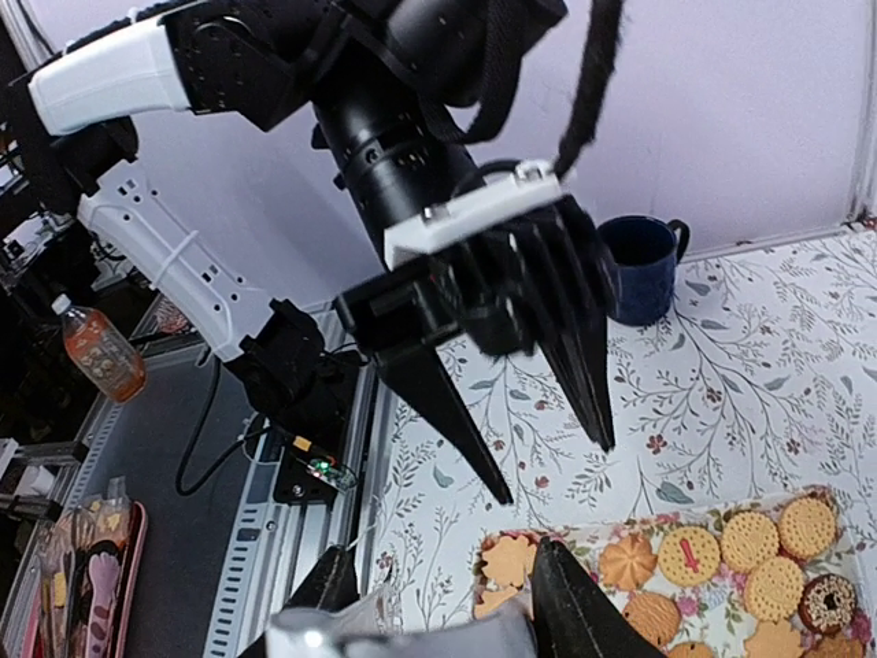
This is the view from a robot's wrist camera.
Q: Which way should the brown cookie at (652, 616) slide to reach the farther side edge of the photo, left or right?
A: Left.
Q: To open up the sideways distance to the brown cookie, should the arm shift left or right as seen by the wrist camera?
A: Left.
